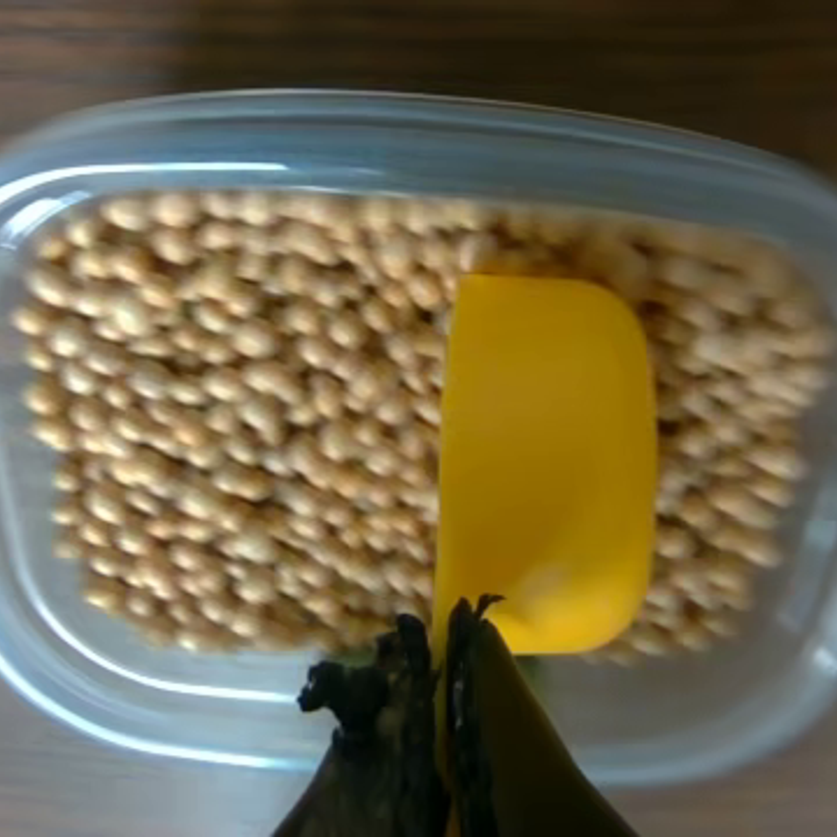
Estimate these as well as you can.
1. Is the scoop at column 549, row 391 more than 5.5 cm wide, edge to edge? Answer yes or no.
No
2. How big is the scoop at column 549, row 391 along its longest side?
Based on the photo, the length of the scoop at column 549, row 391 is estimated at 5.9 cm.
